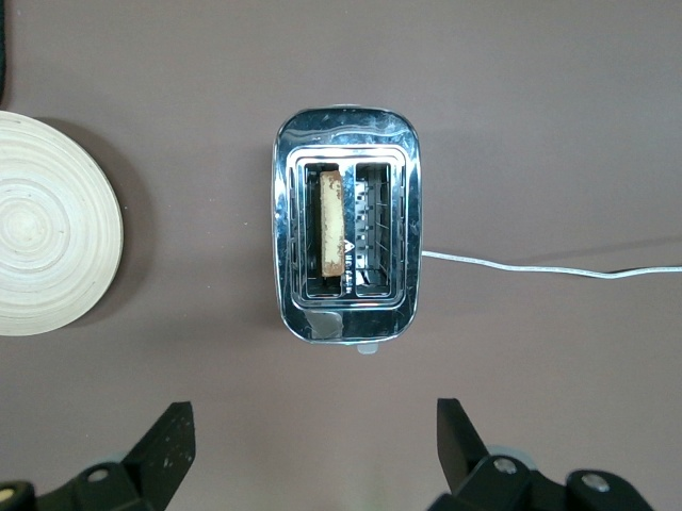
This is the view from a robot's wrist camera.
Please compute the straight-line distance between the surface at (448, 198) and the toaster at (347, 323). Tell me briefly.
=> 10.7 inches or so.
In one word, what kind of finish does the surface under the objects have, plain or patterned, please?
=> Plain
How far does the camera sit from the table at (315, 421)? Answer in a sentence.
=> That's 25.5 inches.
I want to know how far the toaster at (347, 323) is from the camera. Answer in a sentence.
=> It's 17.4 inches away.
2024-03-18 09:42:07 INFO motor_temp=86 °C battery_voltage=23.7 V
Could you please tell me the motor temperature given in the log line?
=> The motor temperature in the log line is 86 °C.
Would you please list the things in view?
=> There is a shiny toaster with a slice of bread in one slot, a white cord, a round cream-coloured plate or mat, a dark object at the left edge, and two black gripper fingers on a grey-brown surface.
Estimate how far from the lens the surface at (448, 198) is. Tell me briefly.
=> Maybe 23.8 inches.
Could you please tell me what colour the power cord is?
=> The power cord is white.
